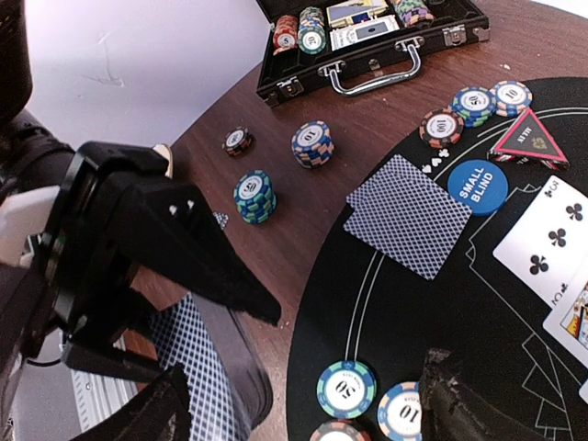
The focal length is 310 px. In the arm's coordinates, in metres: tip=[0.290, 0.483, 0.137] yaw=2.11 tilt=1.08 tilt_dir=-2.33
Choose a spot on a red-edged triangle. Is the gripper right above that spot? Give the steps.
Red-edged triangle: pixel (527, 140)
Going straight down, the gripper lands at: (383, 391)
Offset right in the picture ≈ 0.151 m
Offset up in the picture ≈ 0.152 m
Picture right, in the arm's axes = (cos(yaw), sin(yaw)) = (cos(2.11), sin(2.11)) = (-0.513, 0.858)
Picture up, in the arm's axes = (-sin(yaw), cos(yaw)) = (-0.858, -0.513)
Move = offset right * picture right + offset up * picture up = 0.151 * (-0.513, 0.858) + 0.152 * (-0.858, -0.513) = (-0.208, 0.052) m
Goal = tip + move = (0.290, 0.483) + (-0.208, 0.052) = (0.082, 0.535) m
Distance to move = sqrt((-0.208)^2 + 0.052^2) = 0.214 m
Lined up (within 0.02 m)? 0.214 >= 0.02, so no
